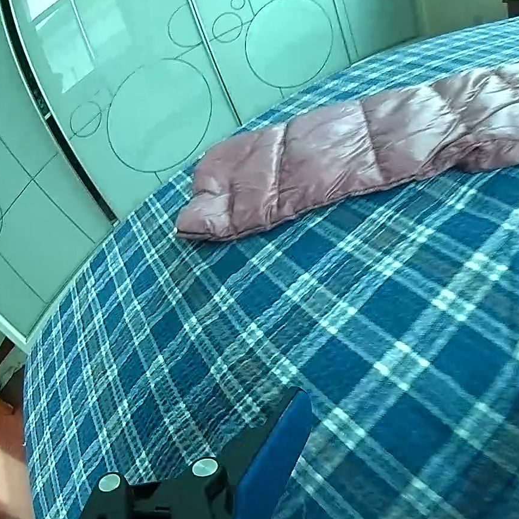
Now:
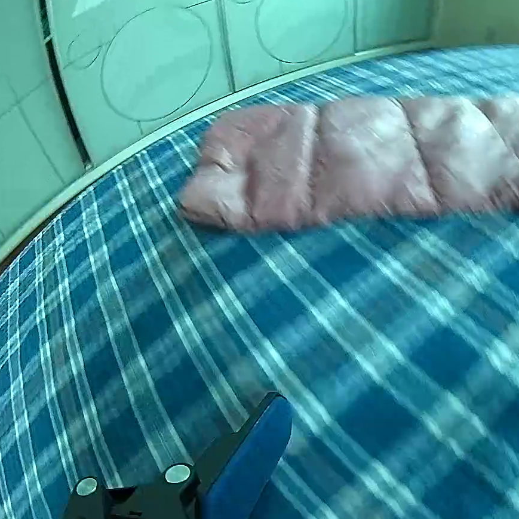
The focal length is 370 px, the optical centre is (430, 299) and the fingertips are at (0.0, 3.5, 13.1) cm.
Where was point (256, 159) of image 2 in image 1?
[235, 179]
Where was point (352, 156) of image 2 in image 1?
[309, 158]
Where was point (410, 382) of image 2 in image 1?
[369, 337]
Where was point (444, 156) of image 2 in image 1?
[393, 138]
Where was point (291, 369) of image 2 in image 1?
[273, 344]
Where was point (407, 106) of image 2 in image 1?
[366, 103]
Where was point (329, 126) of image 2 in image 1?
[291, 138]
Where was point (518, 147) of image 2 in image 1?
[463, 113]
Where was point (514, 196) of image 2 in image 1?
[455, 158]
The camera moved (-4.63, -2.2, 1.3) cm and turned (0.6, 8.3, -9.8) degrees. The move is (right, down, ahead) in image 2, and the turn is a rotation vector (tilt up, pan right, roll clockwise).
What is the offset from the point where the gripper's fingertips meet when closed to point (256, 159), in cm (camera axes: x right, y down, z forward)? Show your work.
Match in image 1: (235, 179)
Lens distortion: too large to triangulate
Depth ≈ 18.6 cm
Right of the camera ≈ -10.0 cm
Down from the camera ≈ -8.1 cm
From the fingertips = (right, down, depth) − fingertips = (-10.0, -8.1, 18.6) − (0.0, 3.5, 13.1) = (-10.0, -11.6, 5.5) cm
Between the fingers? no
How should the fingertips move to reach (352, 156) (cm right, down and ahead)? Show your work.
Match in image 1: (309, 158)
Lens distortion: large, but it mostly cancels out here
Corrected for the turn = (309, 158) rotated by (-0.6, -8.3, 9.8) degrees = (275, 131)
Disparity in x = 275 − 352 = -77 px
Pixels from centre = 275 − 430 = -155 px
Depth = (focal length × move right − pixels from centre × move ahead) / disparity = (370 × (-4.63) − (-155) × 1.3) / (-77) = (-1713.1 − (-201.5)) / (-77) = -1511.6 / (-77) = 19.6 cm
Right of the camera ≈ -4.4 cm
Down from the camera ≈ -8.2 cm
From the fingertips = (right, down, depth) − fingertips = (-4.4, -8.2, 19.6) − (0.0, 3.5, 13.1) = (-4.4, -11.7, 6.5) cm
Between the fingers? no
